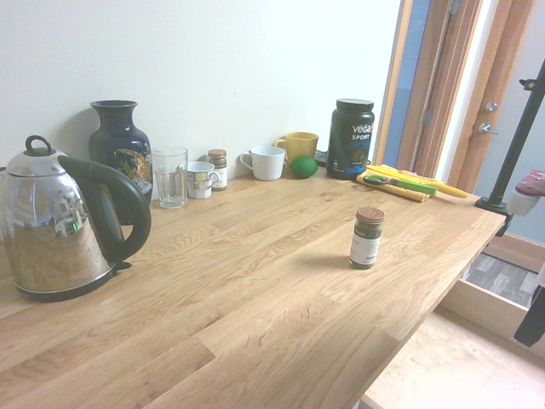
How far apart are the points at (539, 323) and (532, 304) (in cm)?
2.4
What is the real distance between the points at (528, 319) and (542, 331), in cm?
1.6
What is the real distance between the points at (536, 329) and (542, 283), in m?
0.09
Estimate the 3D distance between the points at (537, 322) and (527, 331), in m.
0.02
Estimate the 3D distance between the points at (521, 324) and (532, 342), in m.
0.02
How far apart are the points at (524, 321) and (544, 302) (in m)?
0.04
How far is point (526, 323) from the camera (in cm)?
37.2
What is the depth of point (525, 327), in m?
0.38
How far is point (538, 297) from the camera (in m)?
0.35
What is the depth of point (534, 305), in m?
0.36
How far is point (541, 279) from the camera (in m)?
0.31
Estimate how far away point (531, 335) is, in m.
0.37
